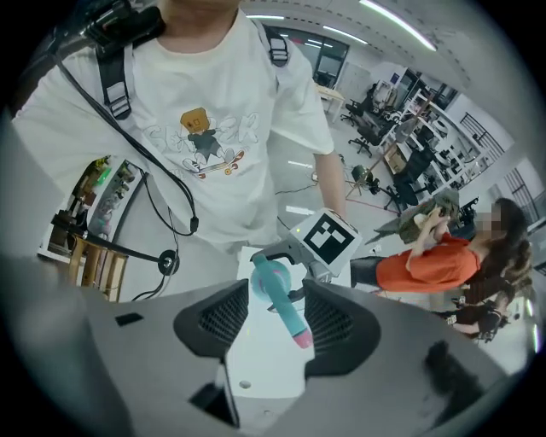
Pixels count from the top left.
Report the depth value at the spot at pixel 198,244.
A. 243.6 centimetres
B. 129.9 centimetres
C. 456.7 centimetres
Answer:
B
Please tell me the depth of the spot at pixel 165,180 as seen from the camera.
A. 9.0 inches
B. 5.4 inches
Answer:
A
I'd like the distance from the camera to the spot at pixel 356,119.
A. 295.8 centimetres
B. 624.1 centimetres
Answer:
A
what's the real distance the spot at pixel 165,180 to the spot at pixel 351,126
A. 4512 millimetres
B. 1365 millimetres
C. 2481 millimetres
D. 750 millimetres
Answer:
A
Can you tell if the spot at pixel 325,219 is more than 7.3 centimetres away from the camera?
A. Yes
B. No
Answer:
A
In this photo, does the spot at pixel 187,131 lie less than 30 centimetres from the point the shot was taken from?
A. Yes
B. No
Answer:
A
